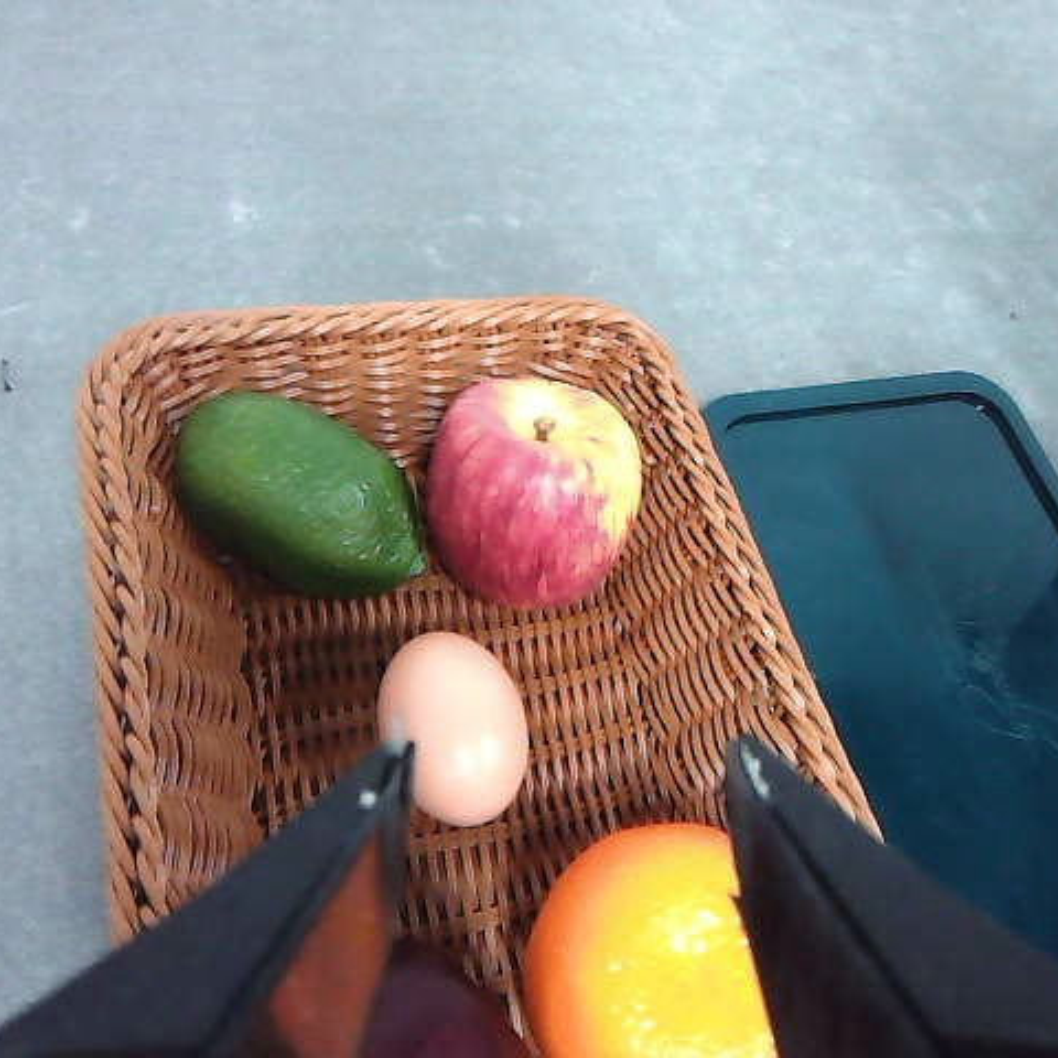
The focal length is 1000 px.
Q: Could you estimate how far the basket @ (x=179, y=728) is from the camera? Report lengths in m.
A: 0.274 m from the camera.
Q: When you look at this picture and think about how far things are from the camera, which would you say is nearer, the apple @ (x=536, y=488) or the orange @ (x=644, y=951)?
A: Looks like the orange.
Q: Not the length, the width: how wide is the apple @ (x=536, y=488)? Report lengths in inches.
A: Roughly 2.7 in.
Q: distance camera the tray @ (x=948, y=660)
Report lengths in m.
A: Close to 0.393 m.
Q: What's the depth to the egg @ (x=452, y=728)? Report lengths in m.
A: Approximately 0.286 m.
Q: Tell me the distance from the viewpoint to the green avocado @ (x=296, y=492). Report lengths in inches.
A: The green avocado @ (x=296, y=492) sits about 11.9 in away.
